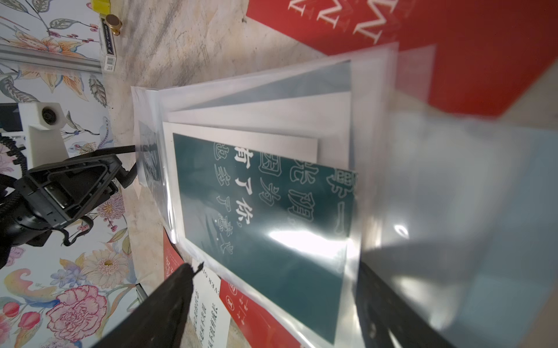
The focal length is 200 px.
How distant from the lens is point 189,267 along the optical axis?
92 millimetres

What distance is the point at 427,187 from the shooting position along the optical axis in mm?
76

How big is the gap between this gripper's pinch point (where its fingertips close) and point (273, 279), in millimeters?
28

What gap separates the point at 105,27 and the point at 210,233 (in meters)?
0.560

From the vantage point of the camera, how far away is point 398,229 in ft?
0.277

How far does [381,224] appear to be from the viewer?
8.8 cm

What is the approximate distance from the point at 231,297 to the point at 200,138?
151 millimetres

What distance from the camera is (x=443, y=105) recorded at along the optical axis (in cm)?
7.0

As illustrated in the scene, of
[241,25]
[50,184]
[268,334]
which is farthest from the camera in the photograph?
[50,184]

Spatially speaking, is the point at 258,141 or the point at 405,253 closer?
the point at 405,253

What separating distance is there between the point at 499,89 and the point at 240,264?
149 millimetres

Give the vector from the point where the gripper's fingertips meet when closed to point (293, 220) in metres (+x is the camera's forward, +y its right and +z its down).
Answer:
(0.007, 0.011, -0.025)

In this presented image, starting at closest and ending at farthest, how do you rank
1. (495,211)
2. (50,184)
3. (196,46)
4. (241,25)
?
(495,211), (241,25), (196,46), (50,184)

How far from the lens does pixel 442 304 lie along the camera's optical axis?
7.7 cm

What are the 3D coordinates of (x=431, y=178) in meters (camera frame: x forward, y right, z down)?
(0.075, 0.061, 0.004)

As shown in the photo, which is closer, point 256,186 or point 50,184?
point 256,186

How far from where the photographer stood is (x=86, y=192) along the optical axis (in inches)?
8.76

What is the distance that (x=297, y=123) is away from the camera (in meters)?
0.097

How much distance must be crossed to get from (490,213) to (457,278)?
2.6 centimetres

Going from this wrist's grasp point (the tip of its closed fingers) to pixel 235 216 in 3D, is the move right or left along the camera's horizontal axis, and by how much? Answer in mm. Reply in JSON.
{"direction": "left", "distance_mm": 26}

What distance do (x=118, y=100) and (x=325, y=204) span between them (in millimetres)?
600

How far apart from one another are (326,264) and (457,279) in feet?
0.160

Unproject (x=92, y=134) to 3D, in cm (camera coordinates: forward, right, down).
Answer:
(65.6, -60.5, -10.2)

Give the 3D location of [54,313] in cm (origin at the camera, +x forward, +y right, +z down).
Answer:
(58.0, -64.7, 41.1)

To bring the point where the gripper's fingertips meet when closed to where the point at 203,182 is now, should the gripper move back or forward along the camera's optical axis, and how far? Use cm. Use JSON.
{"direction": "forward", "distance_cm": 5.6}

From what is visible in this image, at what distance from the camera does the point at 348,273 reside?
91mm
